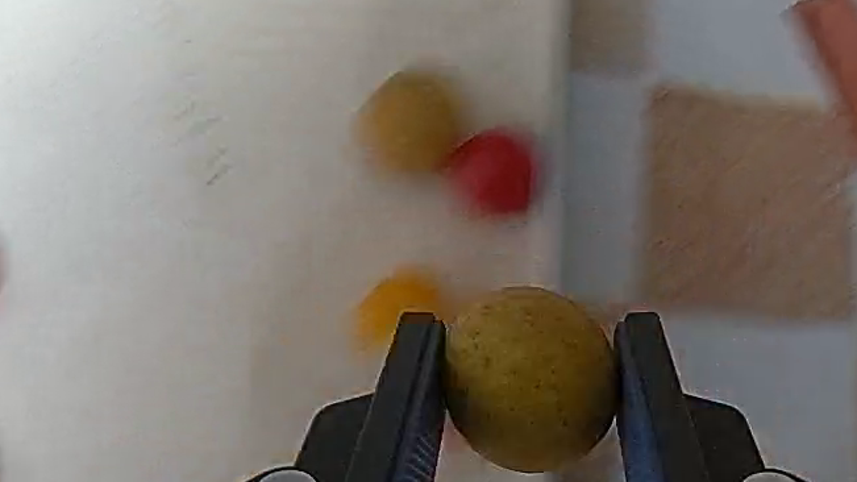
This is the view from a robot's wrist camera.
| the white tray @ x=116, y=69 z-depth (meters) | 0.211 |
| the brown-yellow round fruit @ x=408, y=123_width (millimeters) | 26 |
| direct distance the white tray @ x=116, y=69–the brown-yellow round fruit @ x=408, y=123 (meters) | 0.093 |
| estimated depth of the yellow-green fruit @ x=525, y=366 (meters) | 0.108 |
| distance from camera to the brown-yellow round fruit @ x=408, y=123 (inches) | 7.6 |
